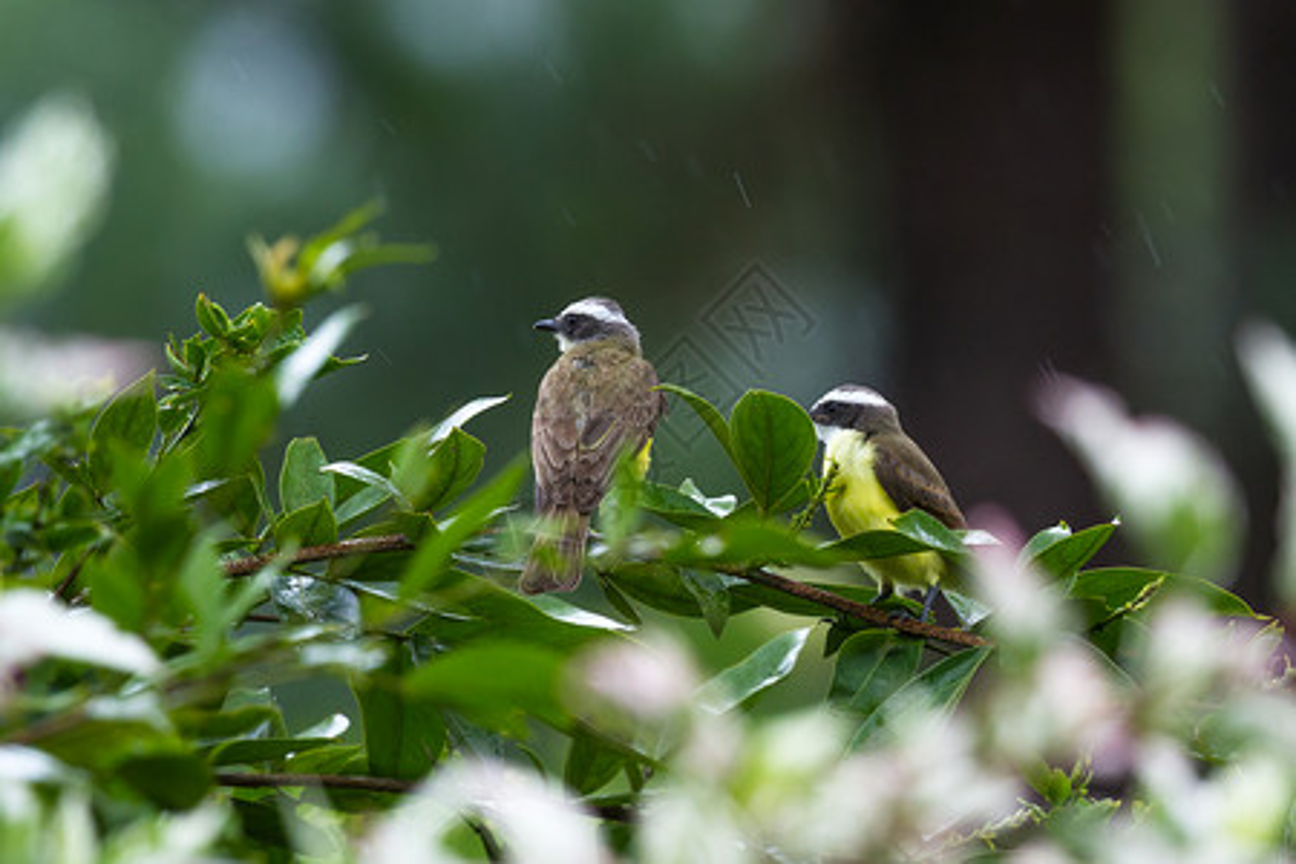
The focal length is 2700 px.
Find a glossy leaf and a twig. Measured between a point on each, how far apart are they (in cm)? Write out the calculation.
Glossy leaf: at (1141, 580), depth: about 143.0 cm
Twig: at (744, 574), depth: about 141.0 cm
Difference in the image plane: about 21.1 cm
Depth difference = 143.0 - 141.0 = 2.0 cm
Total distance = sqrt(difference in the image plane^2 + depth difference^2) = sqrt(21.1^2 + 2.0^2) = 21.2 cm
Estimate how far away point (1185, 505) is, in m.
1.068
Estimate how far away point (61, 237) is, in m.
1.060
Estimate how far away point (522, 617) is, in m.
1.320
